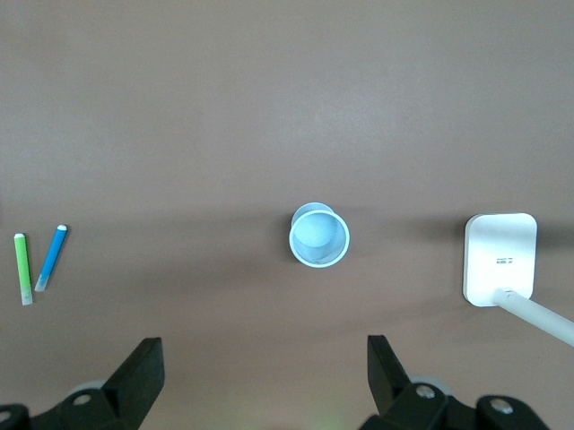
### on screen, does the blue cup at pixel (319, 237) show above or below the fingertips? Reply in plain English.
The blue cup at pixel (319, 237) appears above the fingertips in the picture.

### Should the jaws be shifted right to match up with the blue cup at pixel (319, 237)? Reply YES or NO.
YES

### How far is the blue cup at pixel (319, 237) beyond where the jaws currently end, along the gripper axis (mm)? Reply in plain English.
Close to 428 millimetres.

